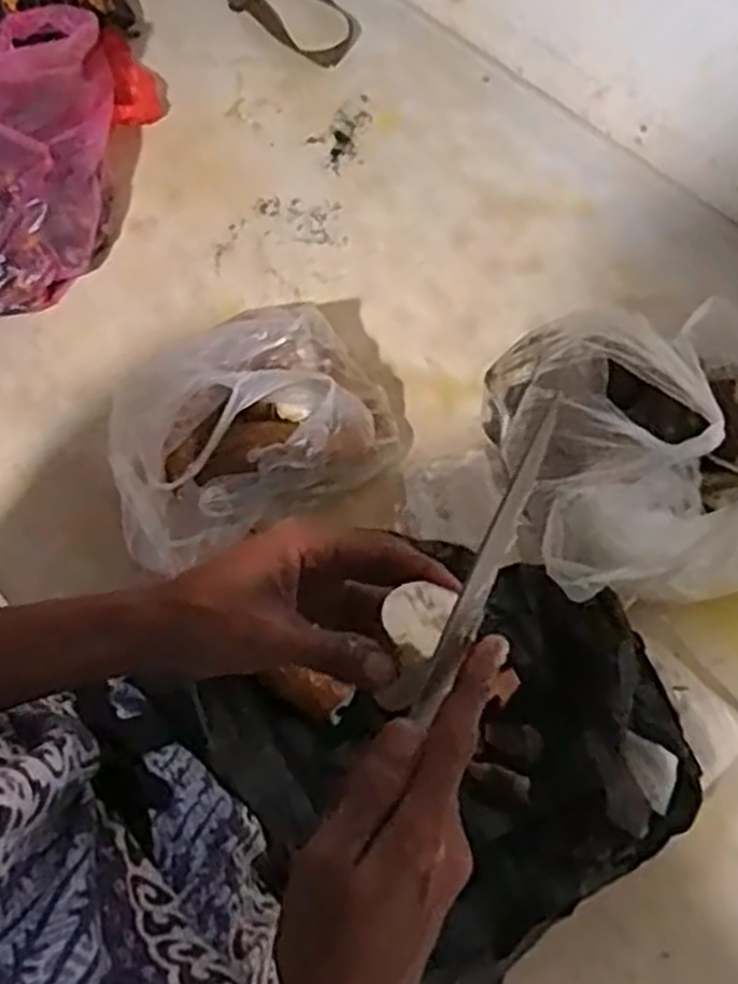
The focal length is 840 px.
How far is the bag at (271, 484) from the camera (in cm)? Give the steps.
Edge pixels: (124, 539), (403, 408)
True size ≈ 26.4 cm
Size in the image = √((403 - 124)² + (539 - 408)²) = 308 px
Distance from the camera = focal length · true size / size in the image = 840 · 26.4 / 308 = 72.0 cm
